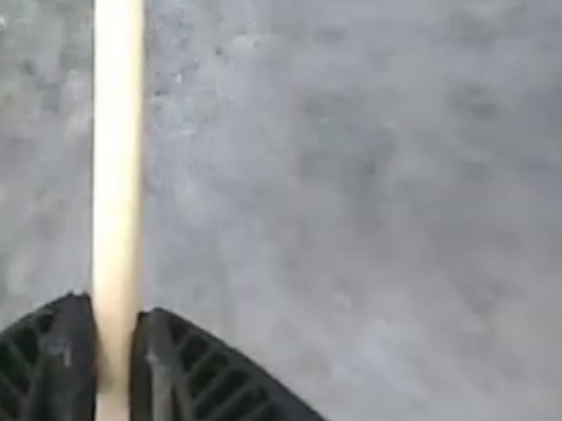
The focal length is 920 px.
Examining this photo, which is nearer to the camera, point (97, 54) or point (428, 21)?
point (97, 54)

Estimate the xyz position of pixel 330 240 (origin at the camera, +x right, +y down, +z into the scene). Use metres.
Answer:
(0.009, 0.006, 0.182)

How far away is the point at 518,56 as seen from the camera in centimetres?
17.4

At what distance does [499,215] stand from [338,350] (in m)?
0.042

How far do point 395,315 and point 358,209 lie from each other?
0.080ft

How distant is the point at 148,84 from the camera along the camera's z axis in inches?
6.52

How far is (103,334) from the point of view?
135 millimetres

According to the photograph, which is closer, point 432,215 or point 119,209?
point 119,209

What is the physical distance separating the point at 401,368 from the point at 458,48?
6.6 cm

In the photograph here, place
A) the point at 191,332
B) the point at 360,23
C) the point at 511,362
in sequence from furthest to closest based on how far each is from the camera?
the point at 511,362 > the point at 360,23 > the point at 191,332

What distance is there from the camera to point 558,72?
17.6 centimetres

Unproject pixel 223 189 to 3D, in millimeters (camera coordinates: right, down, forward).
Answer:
(-11, -4, 175)

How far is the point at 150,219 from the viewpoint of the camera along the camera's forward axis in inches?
6.90

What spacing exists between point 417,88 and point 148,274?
0.062 m

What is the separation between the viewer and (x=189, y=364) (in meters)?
0.123

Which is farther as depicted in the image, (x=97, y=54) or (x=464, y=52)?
(x=464, y=52)

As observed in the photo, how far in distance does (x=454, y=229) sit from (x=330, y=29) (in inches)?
1.87

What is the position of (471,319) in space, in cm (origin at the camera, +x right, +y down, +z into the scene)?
(3.8, 2.2, 19.2)

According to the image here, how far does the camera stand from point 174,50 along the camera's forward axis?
0.164 meters

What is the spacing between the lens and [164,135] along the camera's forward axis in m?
0.170

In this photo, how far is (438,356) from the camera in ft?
0.636

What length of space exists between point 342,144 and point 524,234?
0.041 meters

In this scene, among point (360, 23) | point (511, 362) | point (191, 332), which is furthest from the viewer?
point (511, 362)
